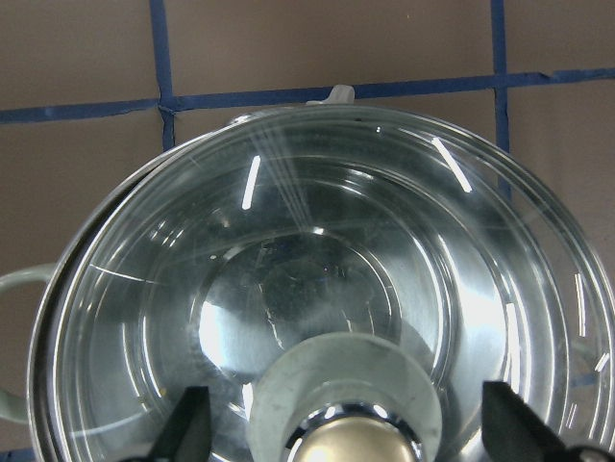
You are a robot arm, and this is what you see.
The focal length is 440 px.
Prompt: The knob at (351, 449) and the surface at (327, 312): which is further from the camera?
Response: The surface at (327, 312).

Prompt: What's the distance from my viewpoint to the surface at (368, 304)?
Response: I'd say 0.294 meters.

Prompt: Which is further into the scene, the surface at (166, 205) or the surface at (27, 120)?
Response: The surface at (27, 120) is farther.

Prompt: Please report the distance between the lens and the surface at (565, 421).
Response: 0.200 meters or so.

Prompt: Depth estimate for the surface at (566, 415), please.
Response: 0.200 meters.

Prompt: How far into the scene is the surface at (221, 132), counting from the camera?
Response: Approximately 0.176 meters.

